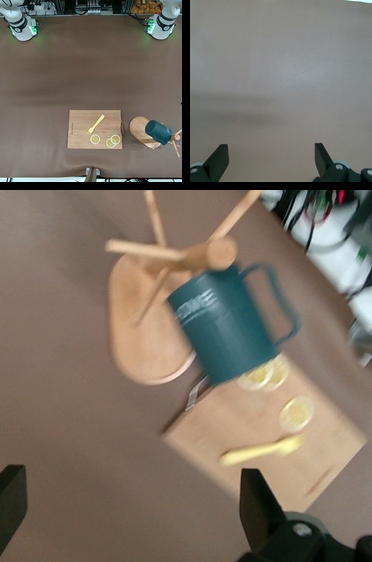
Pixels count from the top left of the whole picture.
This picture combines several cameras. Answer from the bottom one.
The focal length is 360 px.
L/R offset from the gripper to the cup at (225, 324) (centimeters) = 6.9 right
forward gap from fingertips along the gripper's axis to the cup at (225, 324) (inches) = 6.0
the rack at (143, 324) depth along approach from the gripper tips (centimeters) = 41.4
